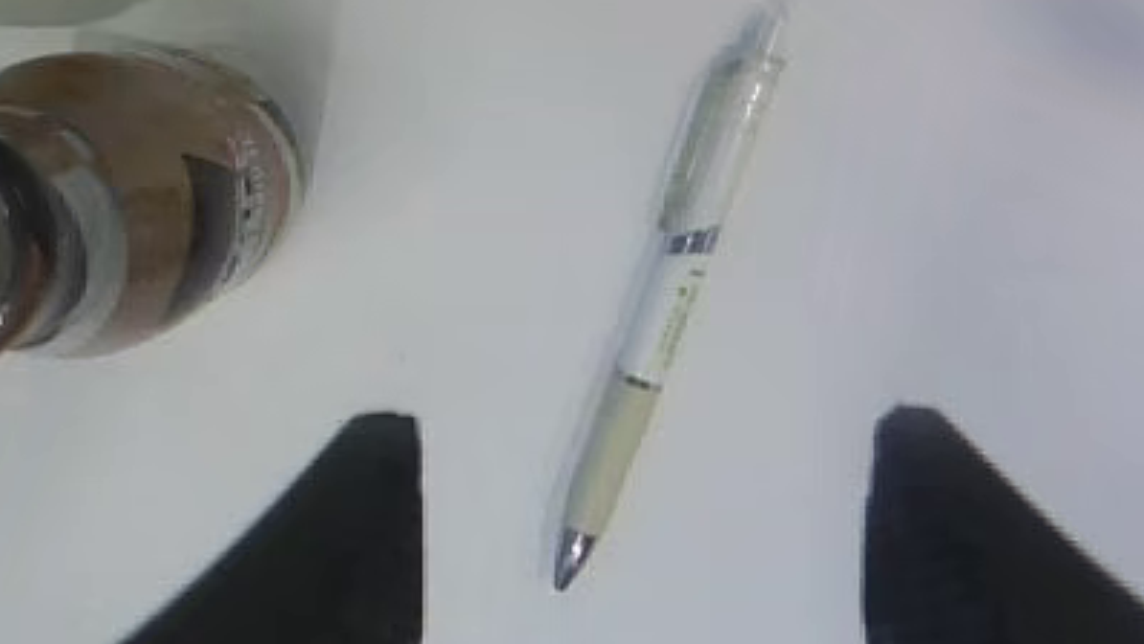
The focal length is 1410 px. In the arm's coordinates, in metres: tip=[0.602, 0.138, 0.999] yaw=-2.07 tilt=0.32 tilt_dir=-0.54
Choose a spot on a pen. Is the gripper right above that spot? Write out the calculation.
Pen: pixel (671, 300)
Spot straight below the gripper: (619, 223)
Gap right in the image ≈ 0.013 m
Gap up in the image ≈ -0.017 m
Image right, in the arm's axes = (cos(yaw), sin(yaw)) = (cos(-2.07), sin(-2.07)) = (-0.479, -0.878)
Image up, in the arm's axes = (-sin(yaw), cos(yaw)) = (0.878, -0.479)
Move = gap right × image right + gap up × image up = 0.013 × (-0.479, -0.878) + (-0.017) × (0.878, -0.479) = (-0.021, -0.003) m
New position = tip + move = (0.602, 0.138) + (-0.021, -0.003) = (0.581, 0.135) m
Length of the move = √((-0.021)² + (-0.003)²) = 0.021 m
Lined up (within 0.02 m)? 0.021 ≥ 0.02, so no
